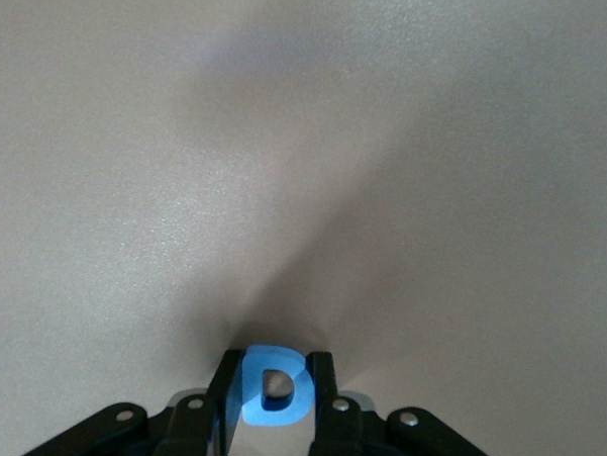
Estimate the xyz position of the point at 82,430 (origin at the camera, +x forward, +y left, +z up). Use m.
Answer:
(0.102, 0.059, -0.054)

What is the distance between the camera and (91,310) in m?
0.150

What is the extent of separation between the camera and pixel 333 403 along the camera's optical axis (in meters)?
0.116

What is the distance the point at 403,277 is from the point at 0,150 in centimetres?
15.4

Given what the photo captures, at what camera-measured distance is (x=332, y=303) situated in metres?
0.152

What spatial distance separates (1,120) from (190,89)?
6.7 cm

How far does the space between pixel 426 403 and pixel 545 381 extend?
0.051m

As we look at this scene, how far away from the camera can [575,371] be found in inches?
6.32

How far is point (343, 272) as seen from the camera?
0.150 metres

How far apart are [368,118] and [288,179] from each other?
0.036 metres

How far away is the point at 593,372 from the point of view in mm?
161

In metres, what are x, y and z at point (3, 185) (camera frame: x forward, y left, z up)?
(0.140, 0.109, 0.015)

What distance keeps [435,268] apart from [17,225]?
0.158 meters

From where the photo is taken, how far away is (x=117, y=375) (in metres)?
0.155

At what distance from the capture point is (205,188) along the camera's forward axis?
14.3cm

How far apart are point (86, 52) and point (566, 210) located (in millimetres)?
183

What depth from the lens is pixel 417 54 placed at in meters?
0.137

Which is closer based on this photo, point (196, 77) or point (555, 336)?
point (196, 77)

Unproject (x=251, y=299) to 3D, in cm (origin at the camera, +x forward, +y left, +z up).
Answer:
(15.1, 2.0, -2.8)
